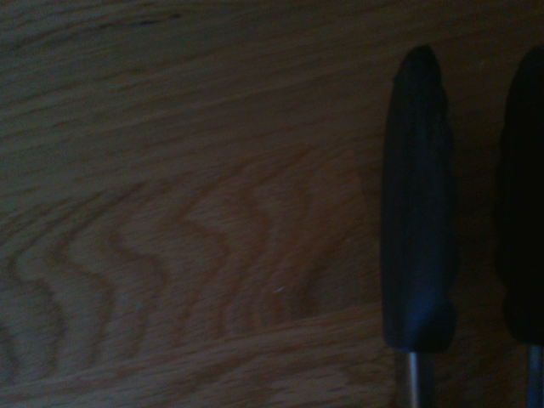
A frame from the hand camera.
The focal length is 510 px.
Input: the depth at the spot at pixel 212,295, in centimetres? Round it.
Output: It's roughly 15 centimetres from the lens.
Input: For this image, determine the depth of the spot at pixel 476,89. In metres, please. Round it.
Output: 0.16 metres, roughly.
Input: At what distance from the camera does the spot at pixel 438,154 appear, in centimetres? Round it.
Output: 12 centimetres.
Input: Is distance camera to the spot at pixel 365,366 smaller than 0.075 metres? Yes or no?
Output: no
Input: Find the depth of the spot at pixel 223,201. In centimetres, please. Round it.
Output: Roughly 16 centimetres.
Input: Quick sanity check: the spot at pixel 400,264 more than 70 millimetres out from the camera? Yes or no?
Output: yes
